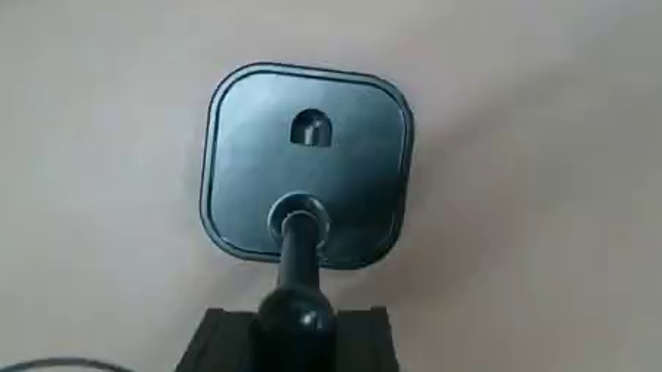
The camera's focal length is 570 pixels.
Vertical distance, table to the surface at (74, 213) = 0 millimetres
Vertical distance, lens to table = 358 millimetres
